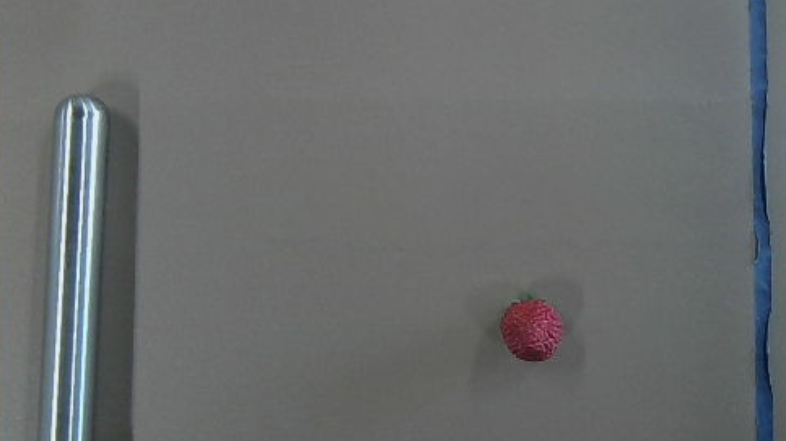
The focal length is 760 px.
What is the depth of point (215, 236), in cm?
37.9
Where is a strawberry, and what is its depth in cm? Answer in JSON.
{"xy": [531, 326], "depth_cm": 36.6}
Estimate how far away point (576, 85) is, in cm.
39.9
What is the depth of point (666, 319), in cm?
40.2
